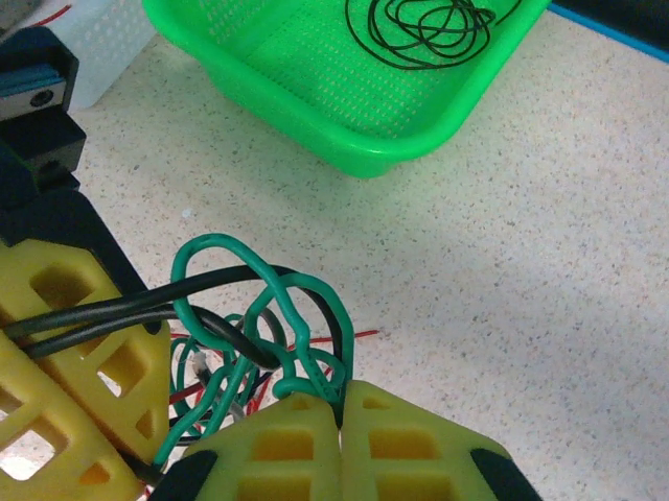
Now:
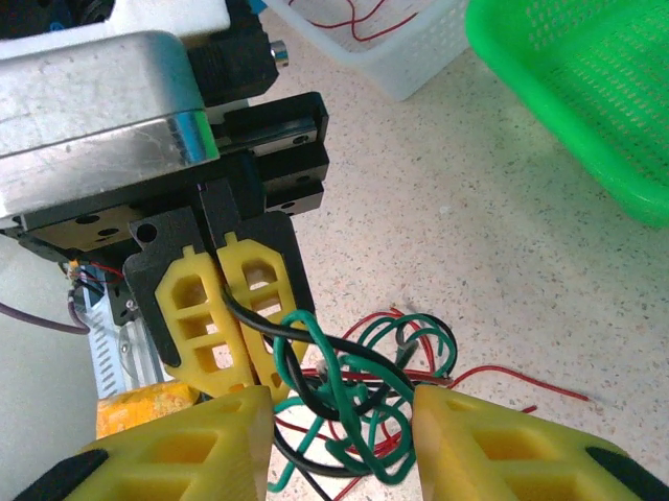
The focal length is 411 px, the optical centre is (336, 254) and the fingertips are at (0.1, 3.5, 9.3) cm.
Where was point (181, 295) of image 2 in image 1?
out of view
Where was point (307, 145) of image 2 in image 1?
[50, 110]
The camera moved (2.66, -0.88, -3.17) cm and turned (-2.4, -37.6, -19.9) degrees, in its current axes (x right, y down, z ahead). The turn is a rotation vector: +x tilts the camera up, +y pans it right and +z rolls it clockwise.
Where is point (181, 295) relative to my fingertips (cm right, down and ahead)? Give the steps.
Same point in image 1: out of view, so can't triangulate
Depth ≈ 13.2 cm
Right of the camera = (x - centre x) × depth / focal length = (181 - 336) × 13.2 / 411 = -5.0 cm
Down from the camera = (y - centre y) × depth / focal length = (295 - 254) × 13.2 / 411 = 1.3 cm
Offset = (right, down, depth) - fingertips = (-5.0, 1.3, 13.2) - (0.1, 3.5, 9.3) = (-5.1, -2.2, 3.9) cm
Is that point where the fingertips would close? no
